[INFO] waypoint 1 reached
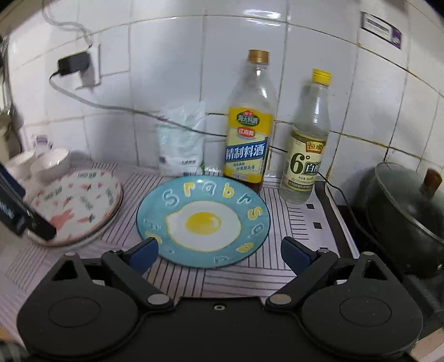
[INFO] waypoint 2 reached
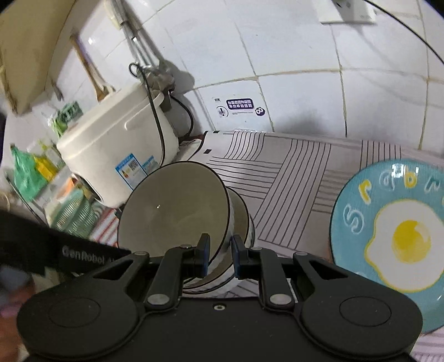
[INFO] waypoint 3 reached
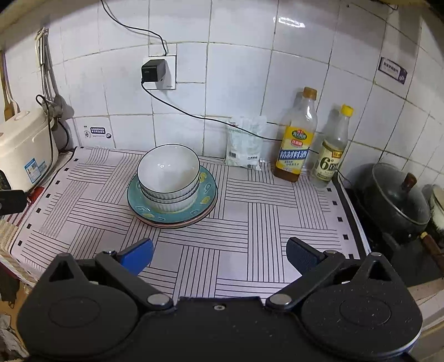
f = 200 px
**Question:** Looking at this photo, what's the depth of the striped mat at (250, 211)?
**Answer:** 470 millimetres.

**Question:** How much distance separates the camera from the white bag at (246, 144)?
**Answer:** Approximately 522 millimetres.

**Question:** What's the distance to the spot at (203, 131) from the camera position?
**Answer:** Depth: 567 millimetres.

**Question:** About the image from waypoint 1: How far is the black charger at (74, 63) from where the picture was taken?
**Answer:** It's 272 millimetres away.

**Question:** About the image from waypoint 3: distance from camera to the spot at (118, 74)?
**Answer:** About 447 millimetres.

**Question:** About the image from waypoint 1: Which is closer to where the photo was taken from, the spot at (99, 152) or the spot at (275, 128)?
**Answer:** The spot at (275, 128), it seems.

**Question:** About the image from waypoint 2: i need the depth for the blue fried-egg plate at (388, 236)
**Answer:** Depth: 157 millimetres.

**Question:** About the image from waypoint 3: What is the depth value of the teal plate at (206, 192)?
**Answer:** Somewhere near 457 millimetres.

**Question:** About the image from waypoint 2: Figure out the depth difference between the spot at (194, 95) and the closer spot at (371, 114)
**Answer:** It's 186 millimetres deeper.

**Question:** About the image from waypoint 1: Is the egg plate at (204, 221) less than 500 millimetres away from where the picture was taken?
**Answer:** yes

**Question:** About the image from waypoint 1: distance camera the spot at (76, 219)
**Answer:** Somewhere near 278 millimetres.

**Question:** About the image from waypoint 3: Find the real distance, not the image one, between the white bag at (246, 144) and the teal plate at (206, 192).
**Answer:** ~168 millimetres

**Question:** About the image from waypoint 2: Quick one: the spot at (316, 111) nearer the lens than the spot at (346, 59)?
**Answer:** no

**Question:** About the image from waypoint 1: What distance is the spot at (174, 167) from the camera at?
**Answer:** Looks like 389 millimetres.

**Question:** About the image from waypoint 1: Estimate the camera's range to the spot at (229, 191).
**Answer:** It's roughly 364 millimetres from the lens.

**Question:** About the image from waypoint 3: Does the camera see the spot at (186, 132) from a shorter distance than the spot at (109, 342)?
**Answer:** no

